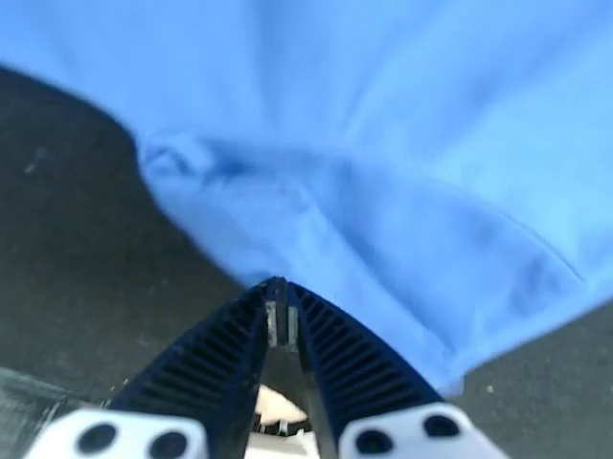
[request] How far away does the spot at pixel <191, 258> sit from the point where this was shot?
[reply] ~16.0 centimeters
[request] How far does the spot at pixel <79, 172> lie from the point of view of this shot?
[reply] ~14.2 centimeters
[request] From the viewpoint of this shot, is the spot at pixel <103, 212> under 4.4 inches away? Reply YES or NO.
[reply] NO
